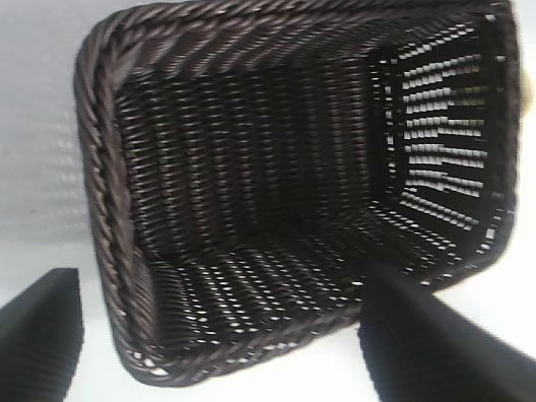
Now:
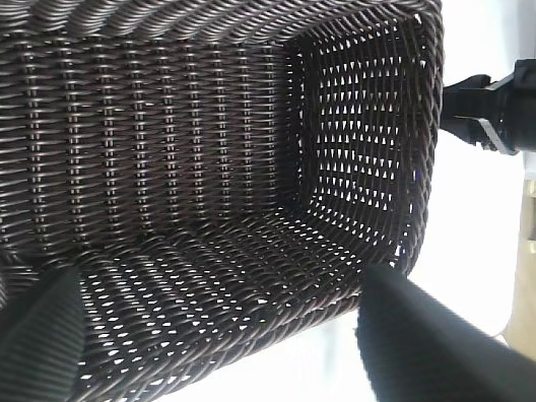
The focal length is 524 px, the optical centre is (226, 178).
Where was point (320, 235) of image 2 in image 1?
[414, 223]
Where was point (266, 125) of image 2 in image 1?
[355, 128]
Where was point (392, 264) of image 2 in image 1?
[485, 246]
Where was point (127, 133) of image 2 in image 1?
[232, 150]
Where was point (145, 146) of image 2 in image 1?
[248, 160]
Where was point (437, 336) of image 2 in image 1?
on the gripper
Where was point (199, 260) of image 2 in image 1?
[301, 251]
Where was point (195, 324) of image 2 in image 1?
[299, 302]
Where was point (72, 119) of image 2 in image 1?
[189, 144]
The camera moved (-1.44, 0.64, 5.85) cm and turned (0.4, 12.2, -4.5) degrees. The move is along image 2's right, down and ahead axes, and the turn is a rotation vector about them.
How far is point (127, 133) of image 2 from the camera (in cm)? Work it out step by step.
In image 1: (232, 150)
Lens distortion: small
Without the rotation = (232, 150) rotated by (-0.4, -12.2, 4.5) degrees = (121, 149)
Disparity in y = 149 − 133 = 16 px
Pixels from centre = 149 − 178 = -29 px
Depth = (focal length × move down − pixels from centre × move ahead) ÷ disparity = (524 × 0.64 − (-29) × 5.85) ÷ 16 = (335.36 − (-169.65)) ÷ 16 = 505.01 ÷ 16 = 31.6 cm
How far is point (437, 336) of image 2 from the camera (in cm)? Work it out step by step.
In image 1: it moves with the camera, so can't triangulate
Depth ≈ 9.5 cm
